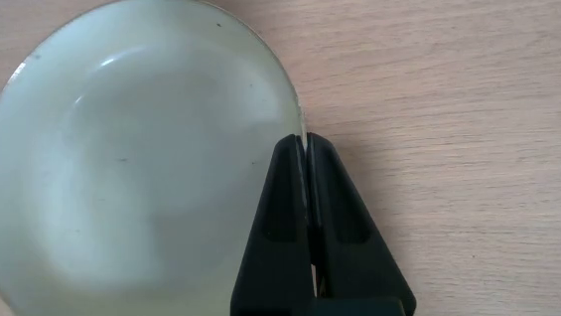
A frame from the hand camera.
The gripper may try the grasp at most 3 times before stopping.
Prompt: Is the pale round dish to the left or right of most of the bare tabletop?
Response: To the left

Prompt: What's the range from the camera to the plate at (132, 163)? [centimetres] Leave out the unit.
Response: 16.2

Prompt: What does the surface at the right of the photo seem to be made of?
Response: Wood, or a wood-look material

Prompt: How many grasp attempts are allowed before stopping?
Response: At most 3 grasp attempts are allowed.

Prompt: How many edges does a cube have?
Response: A cube has 12 edges.

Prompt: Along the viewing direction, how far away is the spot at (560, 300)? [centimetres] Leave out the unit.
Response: 12.0

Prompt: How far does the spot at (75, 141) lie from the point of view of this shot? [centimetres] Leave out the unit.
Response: 16.5

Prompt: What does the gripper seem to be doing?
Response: Gripping the rim of a dish

